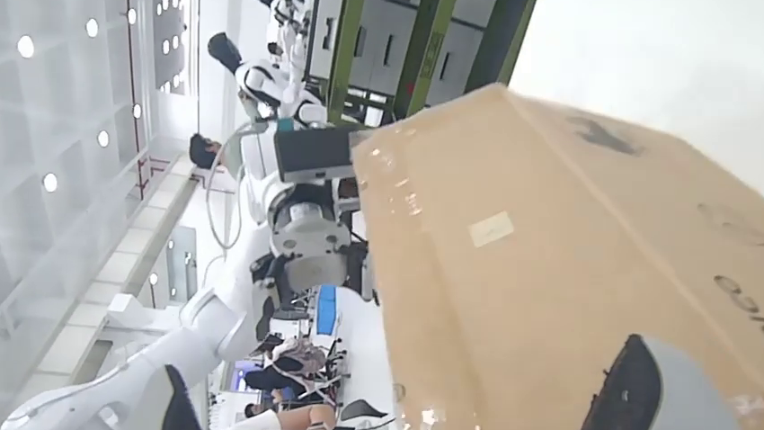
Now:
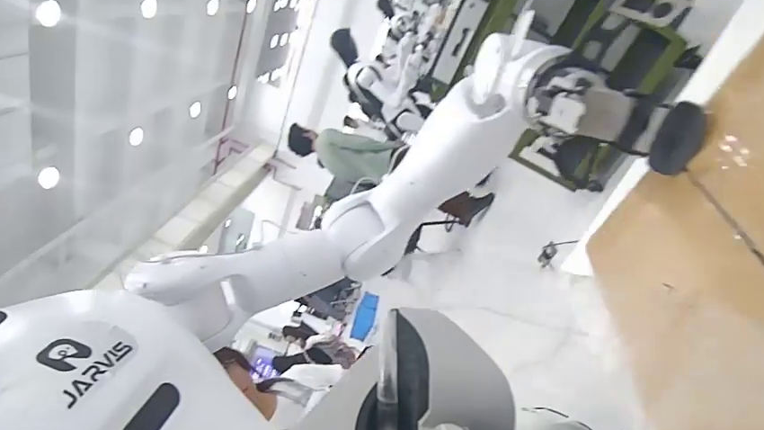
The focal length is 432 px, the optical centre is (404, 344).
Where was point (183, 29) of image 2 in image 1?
[68, 59]
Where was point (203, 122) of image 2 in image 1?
[115, 149]
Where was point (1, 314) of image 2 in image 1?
out of view
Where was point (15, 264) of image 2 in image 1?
out of view
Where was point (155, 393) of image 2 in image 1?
out of view
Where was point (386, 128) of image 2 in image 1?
[297, 120]
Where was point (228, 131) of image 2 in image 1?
[144, 152]
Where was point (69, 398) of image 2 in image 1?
out of view
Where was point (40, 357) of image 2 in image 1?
out of view
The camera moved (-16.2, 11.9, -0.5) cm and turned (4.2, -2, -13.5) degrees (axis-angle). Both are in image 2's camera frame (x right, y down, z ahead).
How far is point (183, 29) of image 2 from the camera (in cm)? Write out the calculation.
In image 1: (68, 59)
Lens distortion: too large to triangulate
Depth by eye ≈ 476.3 cm
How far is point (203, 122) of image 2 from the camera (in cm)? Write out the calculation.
In image 1: (115, 149)
Lens distortion: too large to triangulate
Depth by eye ≈ 577.0 cm
